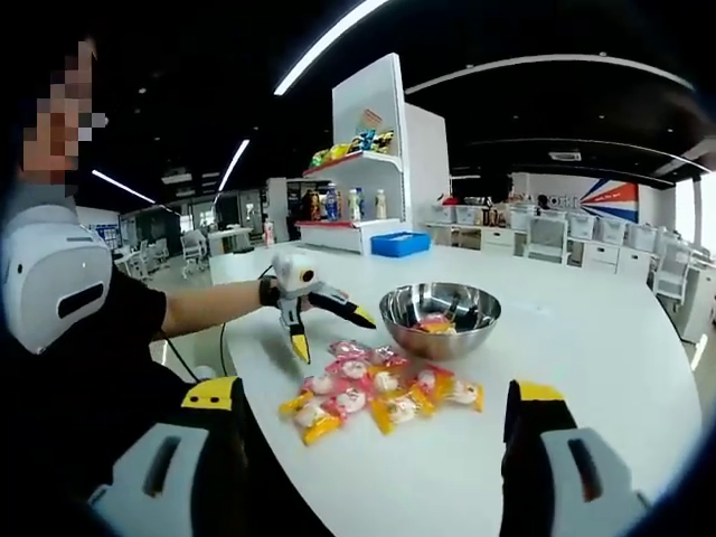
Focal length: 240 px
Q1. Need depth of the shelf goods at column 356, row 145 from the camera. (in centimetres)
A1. 115 cm

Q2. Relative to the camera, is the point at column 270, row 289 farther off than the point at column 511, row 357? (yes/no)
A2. yes

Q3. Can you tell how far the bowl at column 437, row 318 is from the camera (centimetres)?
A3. 40 cm

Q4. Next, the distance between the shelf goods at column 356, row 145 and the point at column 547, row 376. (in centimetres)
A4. 127 cm

